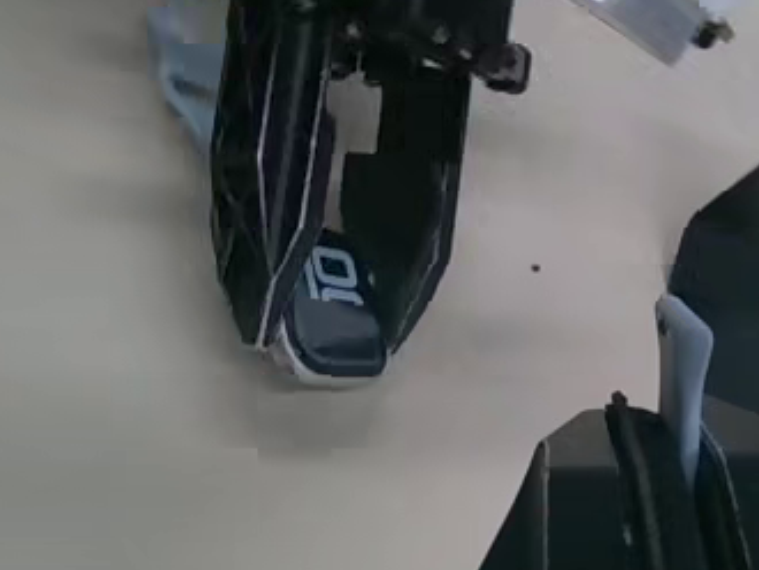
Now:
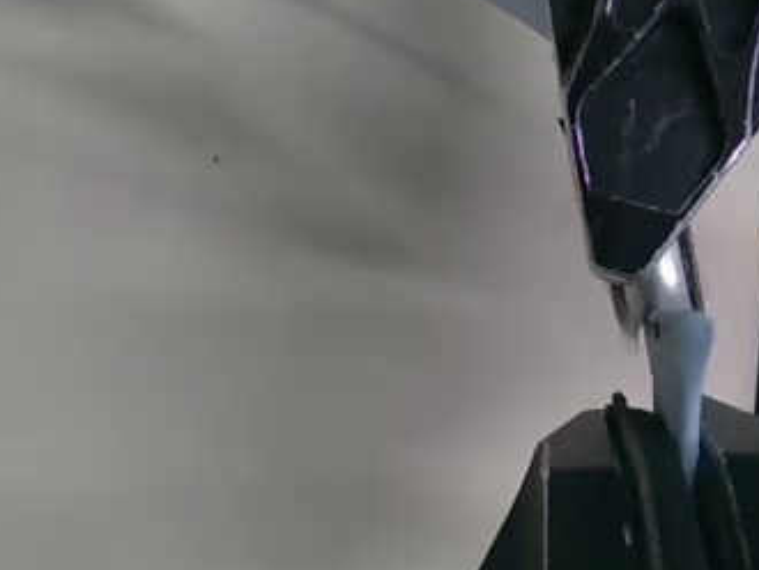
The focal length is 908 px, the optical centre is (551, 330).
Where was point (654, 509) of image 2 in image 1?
on the gripper
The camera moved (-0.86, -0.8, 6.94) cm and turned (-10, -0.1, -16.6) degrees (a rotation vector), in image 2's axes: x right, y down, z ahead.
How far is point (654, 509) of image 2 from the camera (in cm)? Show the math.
In image 1: it moves with the camera, so can't triangulate
Depth ≈ 7.0 cm
